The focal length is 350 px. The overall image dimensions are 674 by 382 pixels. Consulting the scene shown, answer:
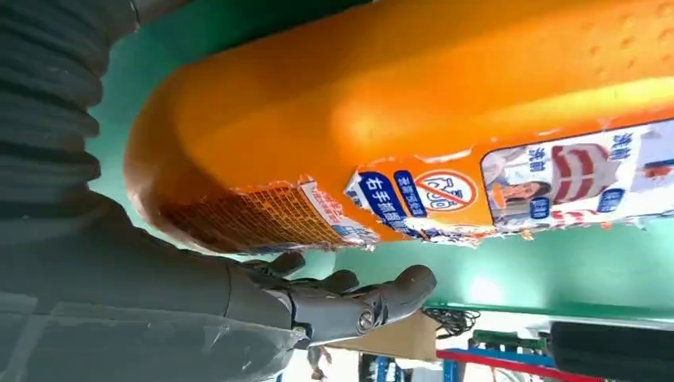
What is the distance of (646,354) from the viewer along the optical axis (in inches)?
23.82

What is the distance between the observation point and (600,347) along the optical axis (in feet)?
2.110

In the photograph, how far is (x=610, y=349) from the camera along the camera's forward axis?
63.4 centimetres

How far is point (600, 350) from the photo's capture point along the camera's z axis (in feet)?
2.106

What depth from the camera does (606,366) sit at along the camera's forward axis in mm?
628

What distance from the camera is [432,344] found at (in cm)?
67.8

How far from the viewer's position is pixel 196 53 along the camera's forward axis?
131mm

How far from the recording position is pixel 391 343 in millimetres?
697
